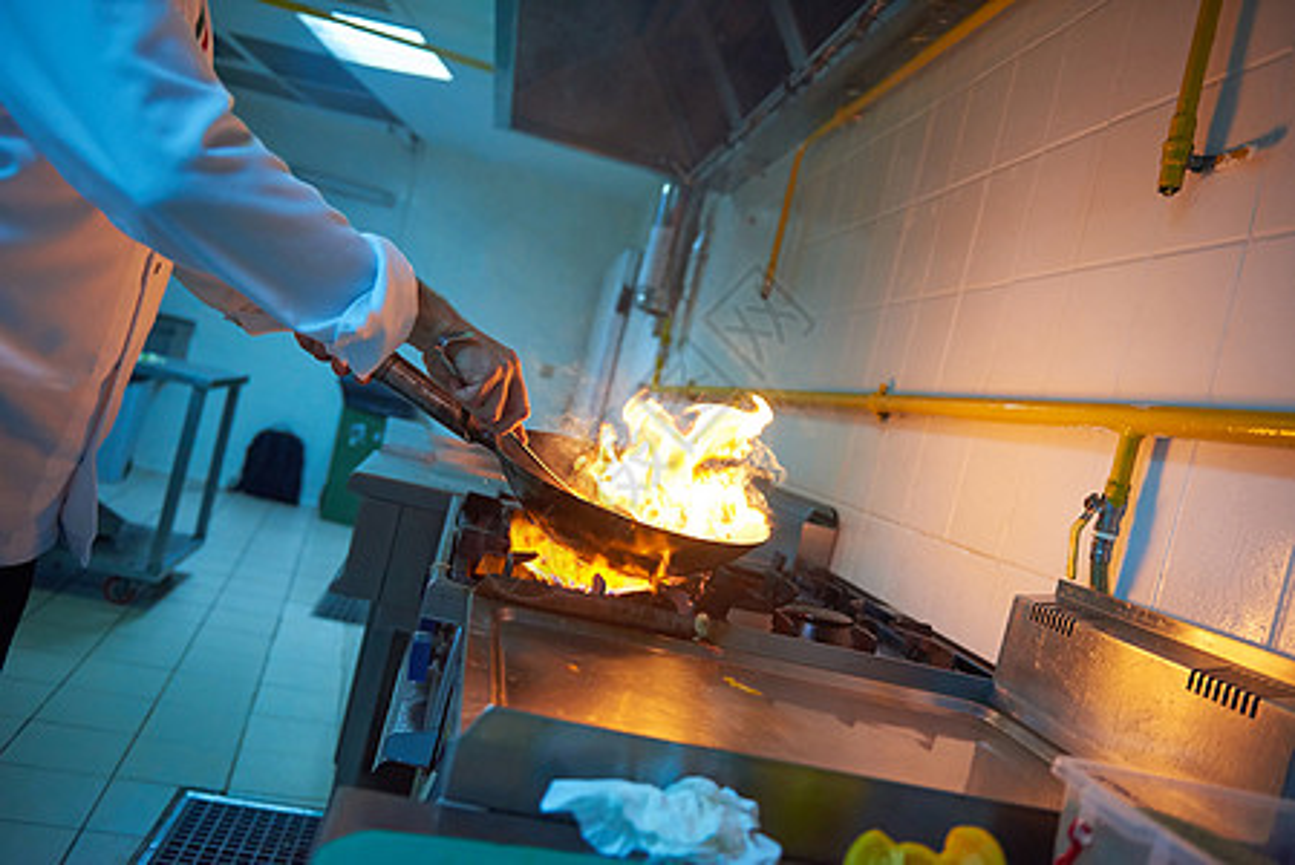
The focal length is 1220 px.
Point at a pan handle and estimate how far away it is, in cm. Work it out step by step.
Location: (431, 399)
Endpoints: (382, 364), (494, 448)
Size in the image = sqrt((494 - 382)**2 + (448 - 364)**2) = 140 px
Actual size ~ 15.1 cm
Distance from the camera = focal length * actual size / size in the image = 1220 * 15.1 / 140 = 131.6 cm
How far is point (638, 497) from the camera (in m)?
1.61
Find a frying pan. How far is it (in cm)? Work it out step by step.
Location: (558, 491)
Endpoints: (376, 370), (708, 569)
Size in the image = sqrt((708 - 376)**2 + (569 - 370)**2) = 387 px
Actual size ~ 44.4 cm
Distance from the camera = focal length * actual size / size in the image = 1220 * 44.4 / 387 = 140.0 cm
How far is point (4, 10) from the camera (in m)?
1.01
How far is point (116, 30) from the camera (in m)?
1.00
